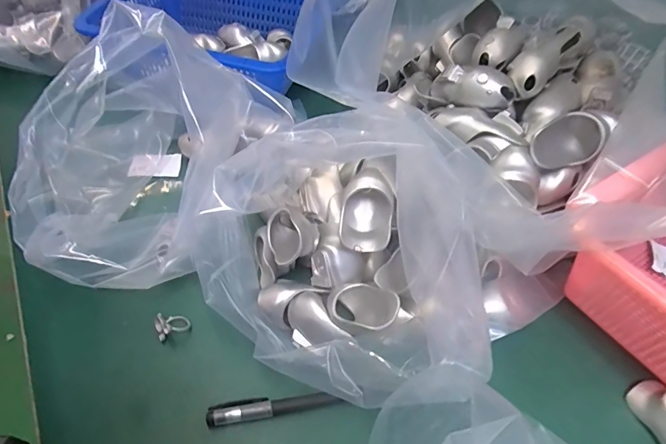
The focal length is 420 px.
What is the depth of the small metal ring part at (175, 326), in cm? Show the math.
Endpoints: (154, 326), (191, 326)
Real span ≈ 2.9 cm
Span in pixels = 191 − 154 = 37 px
Distance from the camera = focal length × real span ÷ span in pixels = 420 × 2.9 ÷ 37 = 32.9 cm
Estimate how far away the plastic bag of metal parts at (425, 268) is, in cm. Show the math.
Endpoints: (193, 255), (478, 255)
Real span ≈ 19.9 cm
Span in pixels = 478 − 193 = 285 px
Distance from the camera = focal length × real span ÷ span in pixels = 420 × 19.9 ÷ 285 = 29.3 cm
